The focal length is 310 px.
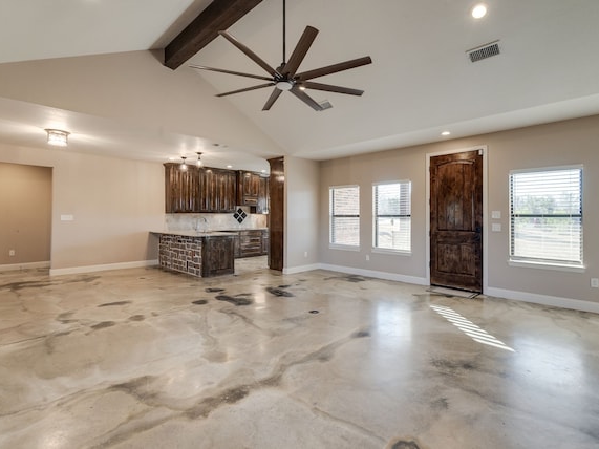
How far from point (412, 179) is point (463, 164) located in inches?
36.7

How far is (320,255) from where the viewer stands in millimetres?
7593

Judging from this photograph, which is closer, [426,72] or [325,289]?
[426,72]

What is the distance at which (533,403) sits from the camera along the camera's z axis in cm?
208

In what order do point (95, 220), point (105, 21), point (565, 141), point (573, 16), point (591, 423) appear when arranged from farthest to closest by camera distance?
point (95, 220) > point (565, 141) > point (105, 21) > point (573, 16) > point (591, 423)

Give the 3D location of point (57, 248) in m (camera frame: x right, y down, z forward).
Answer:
(-5.16, 0.51, 6.89)

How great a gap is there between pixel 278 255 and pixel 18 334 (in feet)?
14.7

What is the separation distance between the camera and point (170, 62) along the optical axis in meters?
4.74

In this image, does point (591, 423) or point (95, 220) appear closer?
point (591, 423)

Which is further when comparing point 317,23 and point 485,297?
point 485,297

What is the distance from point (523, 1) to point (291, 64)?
224 cm

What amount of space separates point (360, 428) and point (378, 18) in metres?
3.90

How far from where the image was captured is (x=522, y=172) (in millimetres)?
4571

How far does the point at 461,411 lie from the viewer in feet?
6.60

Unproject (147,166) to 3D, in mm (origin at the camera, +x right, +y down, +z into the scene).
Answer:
(-3862, -1482, 8130)

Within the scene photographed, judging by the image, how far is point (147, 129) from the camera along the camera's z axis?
502 cm

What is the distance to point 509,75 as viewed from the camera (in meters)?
3.47

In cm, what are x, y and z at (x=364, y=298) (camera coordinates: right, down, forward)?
(103, 116, 485)

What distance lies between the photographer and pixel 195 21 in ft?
13.2

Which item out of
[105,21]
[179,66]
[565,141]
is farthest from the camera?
[179,66]

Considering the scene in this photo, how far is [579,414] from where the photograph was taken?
6.38 ft

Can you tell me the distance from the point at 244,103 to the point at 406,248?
407 cm

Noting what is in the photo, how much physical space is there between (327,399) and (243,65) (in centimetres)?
449
